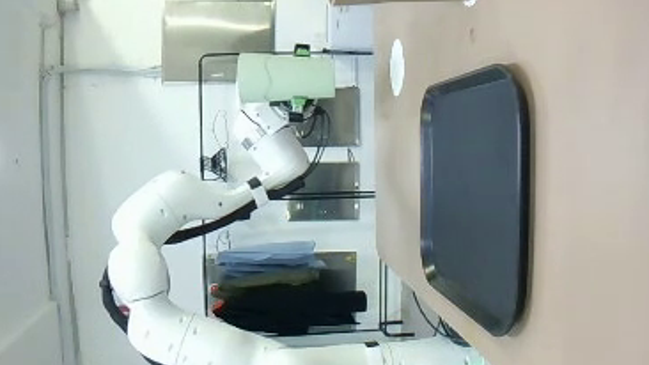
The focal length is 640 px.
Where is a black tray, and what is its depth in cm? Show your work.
Location: (474, 116)
Opposite edges: (475, 73), (475, 319)
Span in pixels = 319 − 73 = 246 px
True span ≈ 26.2 cm
Depth = focal length × true span ÷ span in pixels = 640 × 26.2 ÷ 246 = 68.2 cm
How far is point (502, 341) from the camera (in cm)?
63.3
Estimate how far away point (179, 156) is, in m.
4.367
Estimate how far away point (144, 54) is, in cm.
429.8
